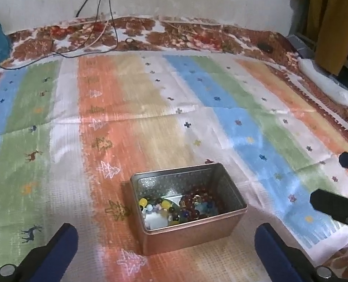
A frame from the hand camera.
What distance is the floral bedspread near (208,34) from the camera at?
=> 105.0 centimetres
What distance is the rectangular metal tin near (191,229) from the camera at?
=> 25.0 centimetres
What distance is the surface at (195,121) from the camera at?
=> 51.2 centimetres
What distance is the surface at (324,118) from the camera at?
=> 71.4 centimetres
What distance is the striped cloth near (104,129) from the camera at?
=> 44.6 centimetres
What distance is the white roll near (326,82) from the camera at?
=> 92.5 centimetres
